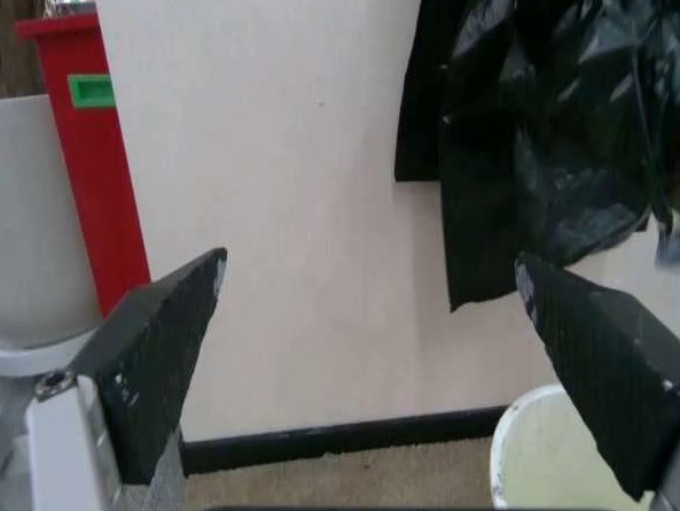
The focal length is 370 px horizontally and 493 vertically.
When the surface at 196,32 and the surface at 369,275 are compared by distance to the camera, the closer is the surface at 196,32.
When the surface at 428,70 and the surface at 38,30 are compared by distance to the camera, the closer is the surface at 428,70.
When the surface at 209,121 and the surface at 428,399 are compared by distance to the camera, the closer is the surface at 209,121.
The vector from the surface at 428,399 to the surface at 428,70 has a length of 441 millimeters.
